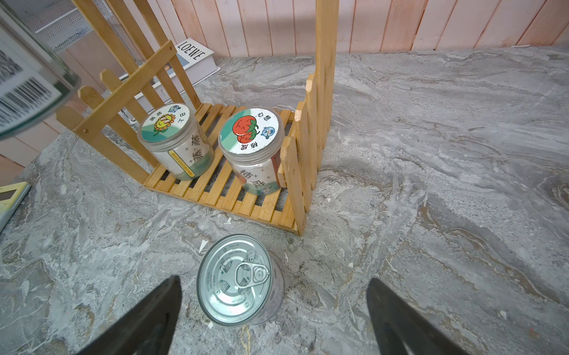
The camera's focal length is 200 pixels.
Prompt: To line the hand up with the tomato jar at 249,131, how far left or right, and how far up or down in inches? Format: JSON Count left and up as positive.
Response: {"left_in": 1.3, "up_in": 0.9}

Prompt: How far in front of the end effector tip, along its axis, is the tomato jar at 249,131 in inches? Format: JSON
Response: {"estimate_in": 7.2}

